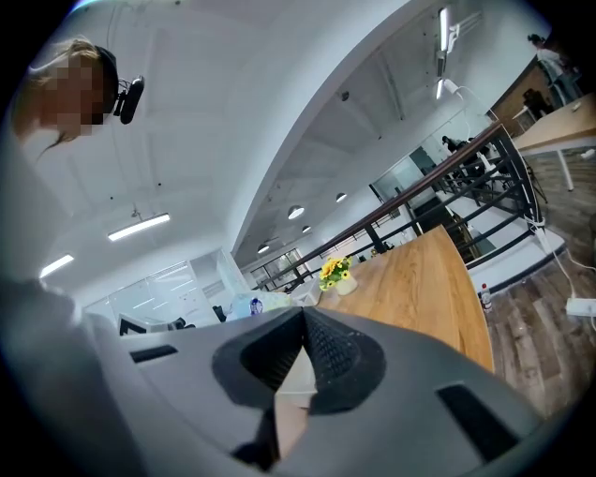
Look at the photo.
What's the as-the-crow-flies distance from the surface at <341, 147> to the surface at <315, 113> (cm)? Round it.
413 centimetres
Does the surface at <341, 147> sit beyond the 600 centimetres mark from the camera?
no
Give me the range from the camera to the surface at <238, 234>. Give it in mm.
2971 millimetres
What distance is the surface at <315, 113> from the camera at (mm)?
1152 millimetres
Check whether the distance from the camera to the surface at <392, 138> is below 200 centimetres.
no
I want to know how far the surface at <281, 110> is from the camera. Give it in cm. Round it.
124 centimetres
